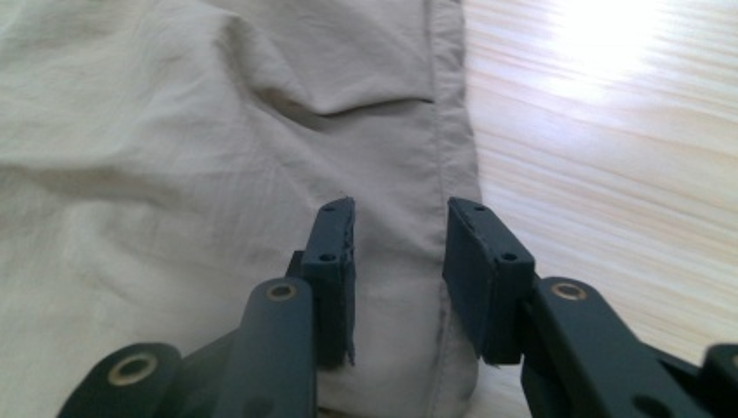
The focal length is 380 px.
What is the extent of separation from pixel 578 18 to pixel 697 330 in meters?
0.133

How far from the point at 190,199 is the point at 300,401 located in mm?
83

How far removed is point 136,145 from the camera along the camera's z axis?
12.0cm

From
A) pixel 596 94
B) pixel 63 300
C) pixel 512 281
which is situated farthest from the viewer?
pixel 596 94

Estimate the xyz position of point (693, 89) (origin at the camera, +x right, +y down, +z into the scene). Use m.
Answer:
(0.128, -0.047, 0.147)

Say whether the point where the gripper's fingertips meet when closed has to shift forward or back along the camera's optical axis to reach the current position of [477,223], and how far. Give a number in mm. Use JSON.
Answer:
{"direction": "back", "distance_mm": 29}

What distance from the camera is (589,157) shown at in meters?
0.133

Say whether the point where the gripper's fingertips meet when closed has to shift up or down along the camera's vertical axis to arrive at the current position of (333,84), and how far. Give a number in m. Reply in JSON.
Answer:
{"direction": "up", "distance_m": 0.053}

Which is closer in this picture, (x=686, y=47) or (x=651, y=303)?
(x=651, y=303)

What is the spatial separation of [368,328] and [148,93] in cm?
11.3

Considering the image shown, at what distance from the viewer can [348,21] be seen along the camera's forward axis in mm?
155

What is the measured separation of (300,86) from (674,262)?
0.137m

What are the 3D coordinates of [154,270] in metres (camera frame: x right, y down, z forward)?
(-0.061, 0.018, 0.107)

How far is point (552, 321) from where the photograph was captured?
6.1 cm

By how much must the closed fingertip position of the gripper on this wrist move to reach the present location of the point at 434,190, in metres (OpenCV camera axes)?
(0.011, -0.012, 0.001)

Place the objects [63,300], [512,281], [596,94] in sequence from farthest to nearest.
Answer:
[596,94], [63,300], [512,281]

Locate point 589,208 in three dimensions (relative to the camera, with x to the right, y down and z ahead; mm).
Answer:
(73, 0, 124)

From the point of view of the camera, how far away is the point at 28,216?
11.9cm

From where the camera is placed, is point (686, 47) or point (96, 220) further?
point (686, 47)

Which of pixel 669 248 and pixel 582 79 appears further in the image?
pixel 582 79

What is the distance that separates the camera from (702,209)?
12.3 cm

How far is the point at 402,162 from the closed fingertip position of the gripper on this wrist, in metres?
0.023

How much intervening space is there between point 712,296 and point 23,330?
0.649 ft

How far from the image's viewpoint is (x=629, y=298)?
111 mm

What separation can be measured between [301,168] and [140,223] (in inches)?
2.04

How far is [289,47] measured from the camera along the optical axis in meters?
0.152

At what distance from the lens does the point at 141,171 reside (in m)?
0.116
